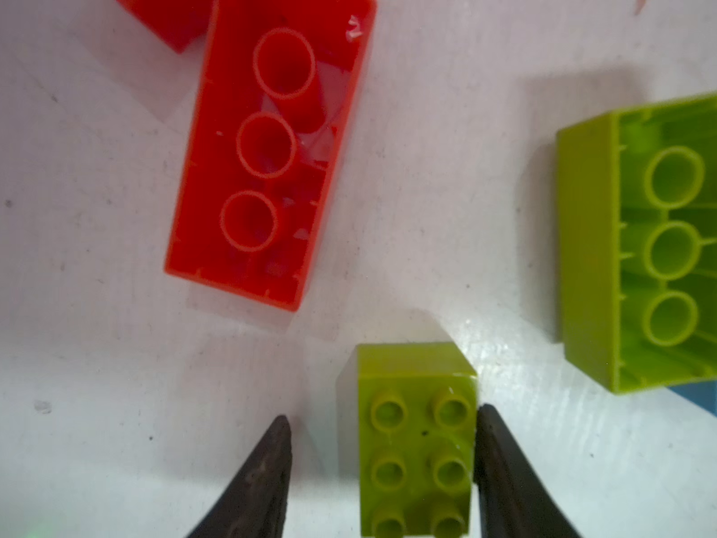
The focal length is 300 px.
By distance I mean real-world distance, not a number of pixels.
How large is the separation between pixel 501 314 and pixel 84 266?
129mm

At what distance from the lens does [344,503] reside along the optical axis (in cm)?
10.7

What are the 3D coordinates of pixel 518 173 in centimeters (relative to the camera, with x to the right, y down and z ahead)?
(4.6, -2.6, 8.7)

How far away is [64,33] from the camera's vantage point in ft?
0.260

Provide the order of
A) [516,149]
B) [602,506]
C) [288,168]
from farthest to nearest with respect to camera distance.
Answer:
[602,506]
[516,149]
[288,168]

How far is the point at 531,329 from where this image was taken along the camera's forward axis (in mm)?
96

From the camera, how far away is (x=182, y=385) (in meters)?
0.098

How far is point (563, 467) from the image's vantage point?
0.348ft

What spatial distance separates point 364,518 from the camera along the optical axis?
3.29 inches

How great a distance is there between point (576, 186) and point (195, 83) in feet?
0.345

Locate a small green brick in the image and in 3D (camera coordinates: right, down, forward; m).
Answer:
[416,443], at (0.015, 0.043, 0.080)

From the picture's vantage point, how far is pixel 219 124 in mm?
68

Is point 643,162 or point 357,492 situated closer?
point 643,162

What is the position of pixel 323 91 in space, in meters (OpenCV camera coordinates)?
(-0.010, -0.046, 0.082)

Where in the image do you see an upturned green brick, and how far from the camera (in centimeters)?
(658, 242), 7.5 centimeters

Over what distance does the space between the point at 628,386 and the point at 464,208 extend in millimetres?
59

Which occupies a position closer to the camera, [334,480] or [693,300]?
[693,300]

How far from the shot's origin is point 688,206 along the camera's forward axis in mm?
74

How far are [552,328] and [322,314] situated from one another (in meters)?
0.073
